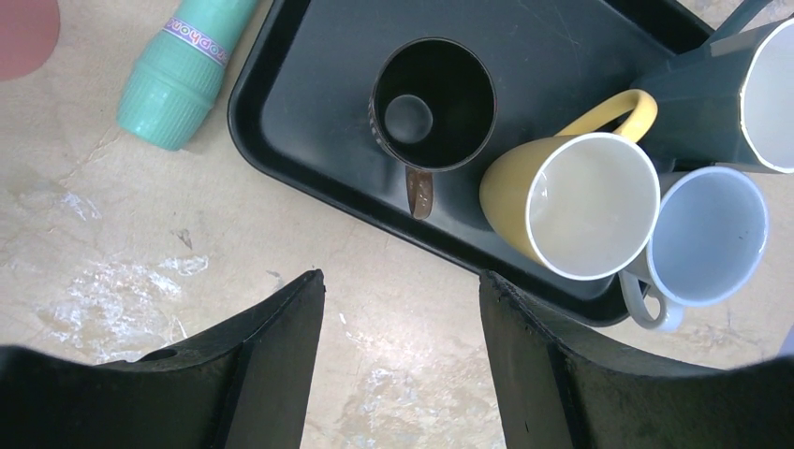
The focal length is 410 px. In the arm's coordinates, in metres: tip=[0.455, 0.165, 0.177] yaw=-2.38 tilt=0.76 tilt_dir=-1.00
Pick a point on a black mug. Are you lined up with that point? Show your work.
Black mug: at (433, 94)
Spot straight below the gripper: (362, 250)
Gap right in the image ≈ 0.044 m
Gap up in the image ≈ 0.109 m
Image right, in the arm's axes = (cos(yaw), sin(yaw)) = (cos(-2.38), sin(-2.38)) = (-0.724, -0.690)
Image up, in the arm's axes = (-sin(yaw), cos(yaw)) = (0.690, -0.724)
Move = gap right × image right + gap up × image up = 0.044 × (-0.724, -0.690) + 0.109 × (0.690, -0.724) = (0.043, -0.109) m
Goal = tip + move = (0.455, 0.165) + (0.043, -0.109) = (0.498, 0.056) m
Length of the move = √(0.043² + (-0.109)²) = 0.117 m
Lined up (within 0.02 m)? 0.117 ≥ 0.02, so no
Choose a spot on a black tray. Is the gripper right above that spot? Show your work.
Black tray: at (566, 50)
Spot straight below the gripper: (362, 250)
Gap right in the image ≈ 0.153 m
Gap up in the image ≈ 0.151 m
Image right, in the arm's axes = (cos(yaw), sin(yaw)) = (cos(-2.38), sin(-2.38)) = (-0.724, -0.690)
Image up, in the arm's axes = (-sin(yaw), cos(yaw)) = (0.690, -0.724)
Move = gap right × image right + gap up × image up = 0.153 × (-0.724, -0.690) + 0.151 × (0.690, -0.724) = (-0.007, -0.215) m
Goal = tip + move = (0.455, 0.165) + (-0.007, -0.215) = (0.448, -0.050) m
Length of the move = √((-0.007)² + (-0.215)²) = 0.215 m
Lined up (within 0.02 m)? 0.215 ≥ 0.02, so no
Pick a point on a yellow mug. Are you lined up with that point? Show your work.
Yellow mug: at (569, 189)
Spot straight below the gripper: (362, 250)
Gap right in the image ≈ 0.143 m
Gap up in the image ≈ 0.046 m
Image right, in the arm's axes = (cos(yaw), sin(yaw)) = (cos(-2.38), sin(-2.38)) = (-0.724, -0.690)
Image up, in the arm's axes = (-sin(yaw), cos(yaw)) = (0.690, -0.724)
Move = gap right × image right + gap up × image up = 0.143 × (-0.724, -0.690) + 0.046 × (0.690, -0.724) = (-0.072, -0.132) m
Goal = tip + move = (0.455, 0.165) + (-0.072, -0.132) = (0.383, 0.033) m
Length of the move = √((-0.072)² + (-0.132)²) = 0.150 m
Lined up (within 0.02 m)? 0.150 ≥ 0.02, so no
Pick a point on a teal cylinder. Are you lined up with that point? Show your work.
Teal cylinder: at (174, 81)
Spot straight below the gripper: (362, 250)
Gap right in the image ≈ -0.109 m
Gap up in the image ≈ 0.104 m
Image right, in the arm's axes = (cos(yaw), sin(yaw)) = (cos(-2.38), sin(-2.38)) = (-0.724, -0.690)
Image up, in the arm's axes = (-sin(yaw), cos(yaw)) = (0.690, -0.724)
Move = gap right × image right + gap up × image up = -0.109 × (-0.724, -0.690) + 0.104 × (0.690, -0.724) = (0.151, 0.000) m
Goal = tip + move = (0.455, 0.165) + (0.151, 0.000) = (0.606, 0.165) m
Length of the move = √(0.151² + 0.000²) = 0.151 m
Lined up (within 0.02 m)? 0.151 ≥ 0.02, so no
